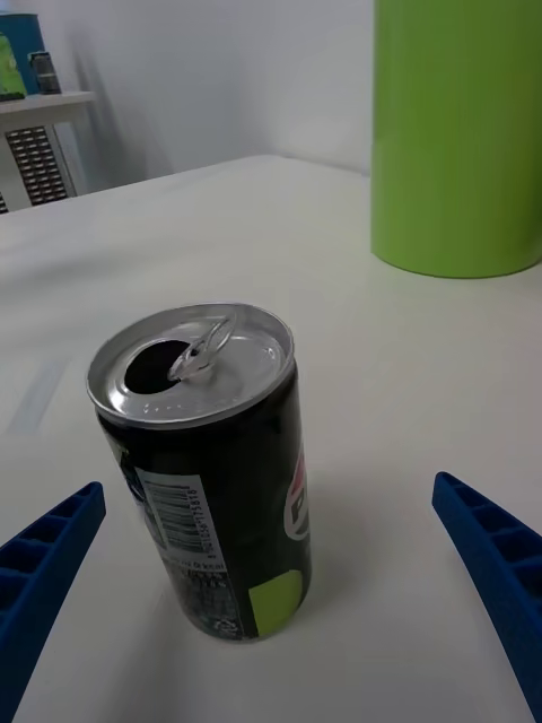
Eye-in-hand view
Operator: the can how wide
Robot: Something like 4.9 centimeters.
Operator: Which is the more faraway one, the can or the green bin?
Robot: It would be the green bin.
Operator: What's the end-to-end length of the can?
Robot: close to 11.1 centimeters
